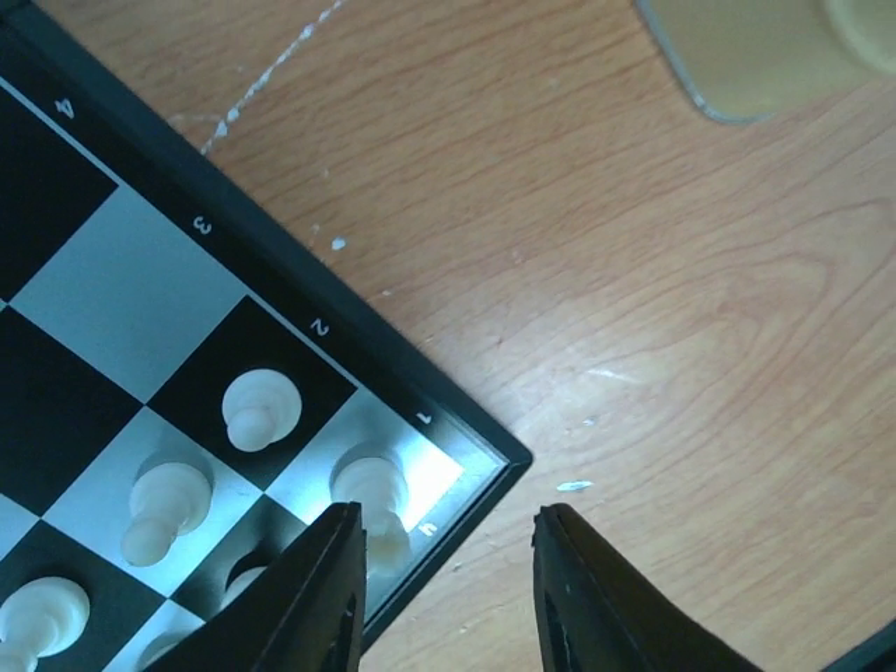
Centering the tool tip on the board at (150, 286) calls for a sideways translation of 6 centimeters to the left.
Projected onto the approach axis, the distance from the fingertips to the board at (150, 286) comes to 3 centimeters.
